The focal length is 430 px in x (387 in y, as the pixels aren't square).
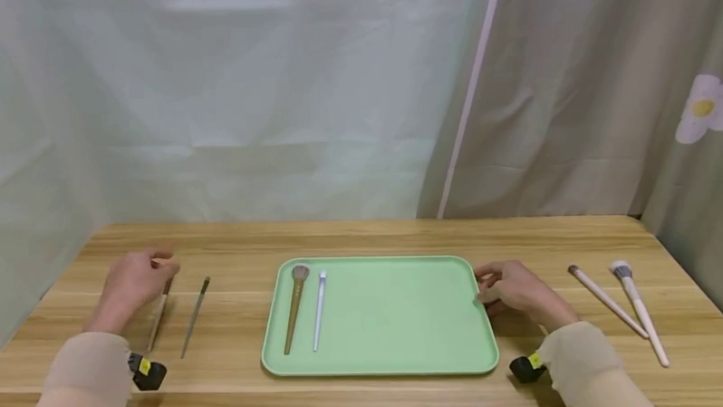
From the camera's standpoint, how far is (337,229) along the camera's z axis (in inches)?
30.22

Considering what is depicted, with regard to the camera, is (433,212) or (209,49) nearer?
(209,49)

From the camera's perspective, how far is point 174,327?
0.597m

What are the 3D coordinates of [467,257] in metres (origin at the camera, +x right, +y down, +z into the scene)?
(0.171, 0.097, 0.695)

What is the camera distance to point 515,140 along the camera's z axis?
0.694 metres

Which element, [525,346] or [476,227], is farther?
[476,227]

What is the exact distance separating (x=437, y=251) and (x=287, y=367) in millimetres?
315

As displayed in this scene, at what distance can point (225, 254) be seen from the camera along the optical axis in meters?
0.722

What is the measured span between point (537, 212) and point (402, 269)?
0.327m

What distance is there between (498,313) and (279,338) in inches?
12.16

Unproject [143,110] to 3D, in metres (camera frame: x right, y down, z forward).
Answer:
(-0.334, -0.157, 0.646)

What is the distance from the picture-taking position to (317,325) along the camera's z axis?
23.24 inches

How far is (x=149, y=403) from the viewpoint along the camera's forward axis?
1.636ft

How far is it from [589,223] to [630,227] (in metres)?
0.071

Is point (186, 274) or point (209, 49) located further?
point (186, 274)

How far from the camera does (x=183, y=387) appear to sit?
1.693 feet

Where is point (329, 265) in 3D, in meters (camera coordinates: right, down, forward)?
(-0.051, 0.112, 0.684)

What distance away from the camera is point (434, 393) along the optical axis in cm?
51.7

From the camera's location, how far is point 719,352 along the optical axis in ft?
1.824

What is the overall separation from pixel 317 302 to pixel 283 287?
0.060 metres

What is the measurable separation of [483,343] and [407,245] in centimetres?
22.0
